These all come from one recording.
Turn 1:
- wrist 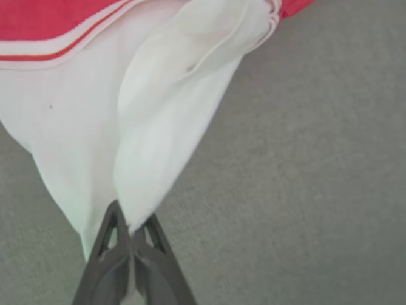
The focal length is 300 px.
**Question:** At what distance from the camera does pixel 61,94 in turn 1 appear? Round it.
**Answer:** 15cm

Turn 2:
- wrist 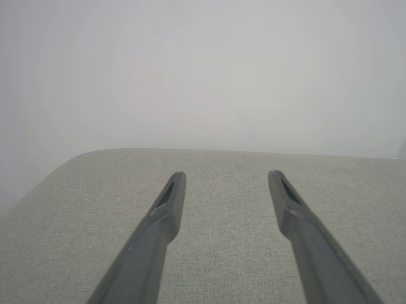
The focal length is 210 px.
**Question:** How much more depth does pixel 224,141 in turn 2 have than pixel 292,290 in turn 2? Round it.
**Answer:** 46cm

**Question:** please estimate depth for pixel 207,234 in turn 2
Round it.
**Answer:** 28cm

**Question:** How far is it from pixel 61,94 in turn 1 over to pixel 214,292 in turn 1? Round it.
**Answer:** 15cm

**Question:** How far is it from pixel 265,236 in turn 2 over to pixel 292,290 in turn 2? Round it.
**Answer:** 7cm

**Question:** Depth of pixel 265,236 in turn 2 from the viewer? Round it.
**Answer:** 27cm

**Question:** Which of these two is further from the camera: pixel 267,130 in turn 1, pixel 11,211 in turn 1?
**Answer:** Pixel 267,130 in turn 1

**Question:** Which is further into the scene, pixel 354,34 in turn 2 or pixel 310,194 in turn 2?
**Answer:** Pixel 354,34 in turn 2

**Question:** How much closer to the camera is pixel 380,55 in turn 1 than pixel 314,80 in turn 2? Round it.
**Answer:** 33cm

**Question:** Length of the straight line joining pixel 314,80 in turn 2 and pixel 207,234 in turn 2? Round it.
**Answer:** 54cm

